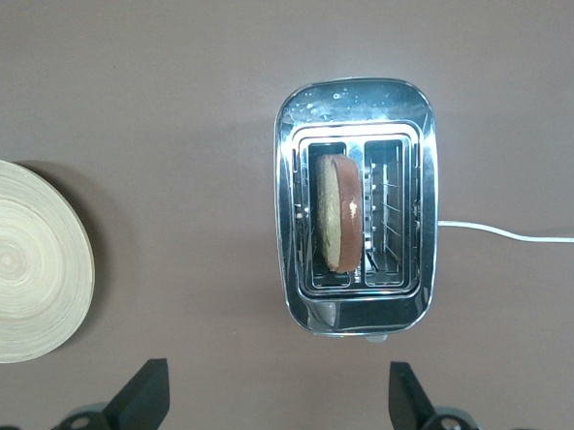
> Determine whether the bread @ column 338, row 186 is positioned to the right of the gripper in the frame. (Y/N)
Y
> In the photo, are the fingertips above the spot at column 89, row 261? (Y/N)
N.
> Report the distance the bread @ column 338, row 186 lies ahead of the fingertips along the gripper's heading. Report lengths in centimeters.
Approx. 15.1 centimeters.
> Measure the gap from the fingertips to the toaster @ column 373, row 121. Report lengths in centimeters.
Looks like 25.1 centimeters.
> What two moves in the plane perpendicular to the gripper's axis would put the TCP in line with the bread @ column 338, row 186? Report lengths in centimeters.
It's 3.7 centimeters right and 8.1 centimeters up.
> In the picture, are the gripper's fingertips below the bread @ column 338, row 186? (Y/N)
Y.
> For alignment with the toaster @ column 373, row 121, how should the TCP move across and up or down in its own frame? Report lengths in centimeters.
Move 7.3 centimeters right and 14.1 centimeters up.
